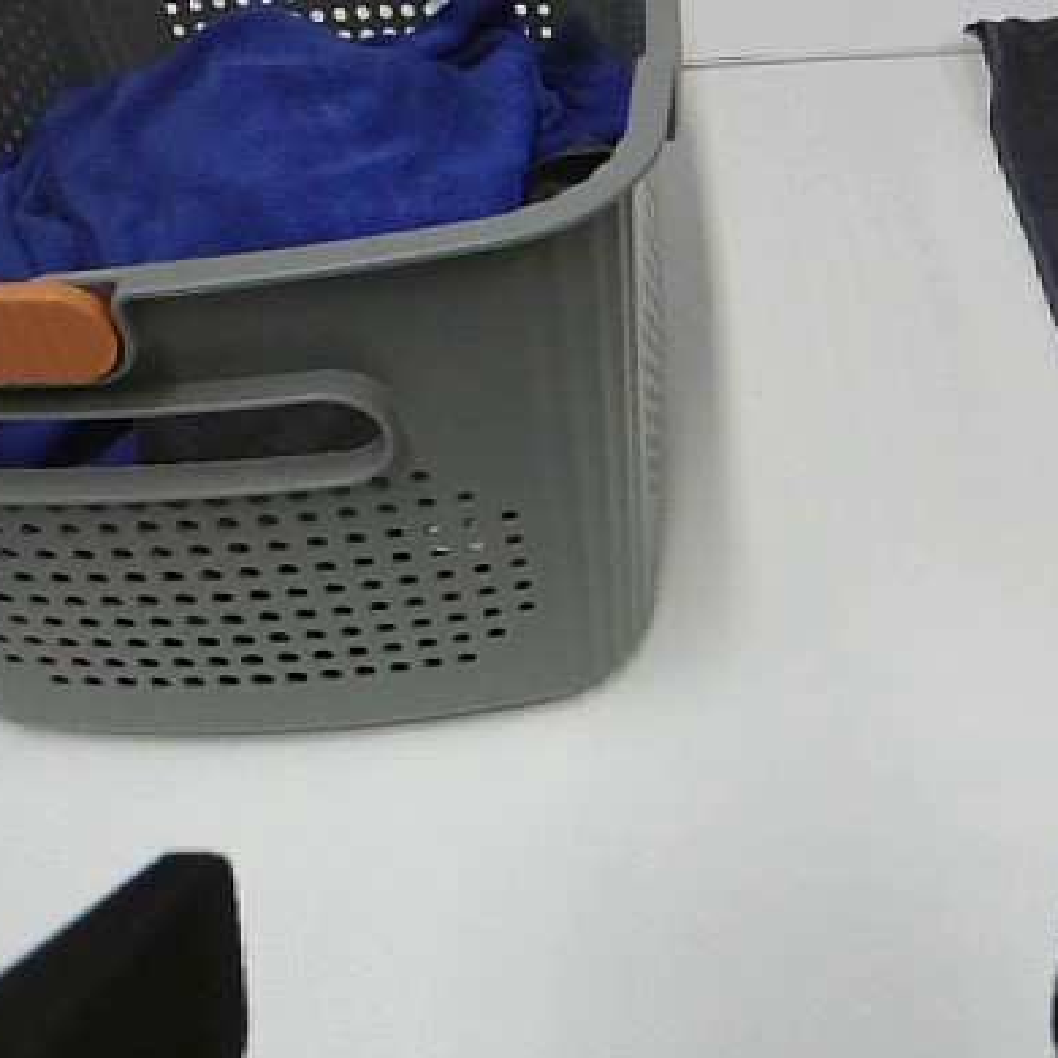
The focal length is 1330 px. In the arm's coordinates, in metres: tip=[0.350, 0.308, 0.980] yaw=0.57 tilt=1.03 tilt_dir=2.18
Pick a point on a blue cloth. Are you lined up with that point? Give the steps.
Blue cloth: at (278, 139)
Where the gripper would land if lowered vertically: below the image
Gap right in the image ≈ -0.135 m
Gap up in the image ≈ 0.363 m
Image right, in the arm's axes = (cos(yaw), sin(yaw)) = (cos(0.57), sin(0.57)) = (0.842, 0.540)
Image up, in the arm's axes = (-sin(yaw), cos(yaw)) = (-0.540, 0.842)
Move = gap right × image right + gap up × image up = -0.135 × (0.842, 0.540) + 0.363 × (-0.540, 0.842) = (-0.310, 0.233) m
New position = tip + move = (0.350, 0.308) + (-0.310, 0.233) = (0.040, 0.541) m
Distance to move = √((-0.310)² + 0.233²) = 0.388 m
Lined up (within 0.02 m)? 0.388 ≥ 0.02, so no
